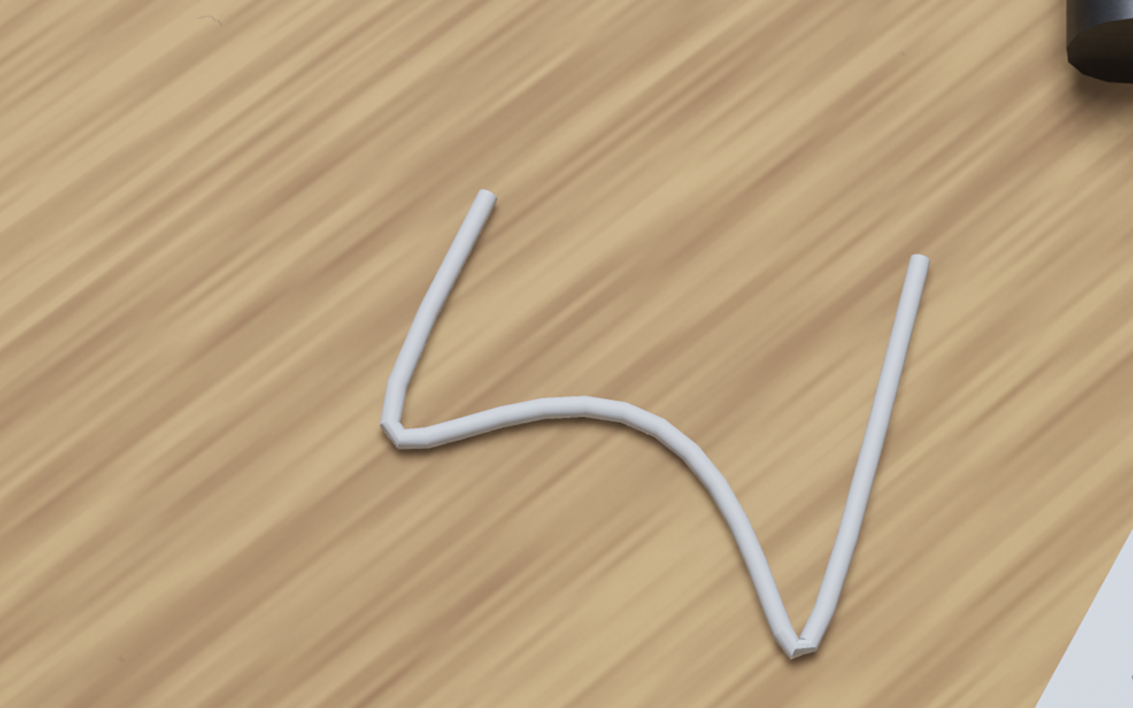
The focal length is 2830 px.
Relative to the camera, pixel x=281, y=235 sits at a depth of 54.3 cm.
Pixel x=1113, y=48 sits 54.7 cm from the camera.
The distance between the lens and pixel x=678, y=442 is 52.5 cm.
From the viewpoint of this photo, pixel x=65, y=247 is 54.1 cm away.
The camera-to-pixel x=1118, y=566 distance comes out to 52.2 cm.
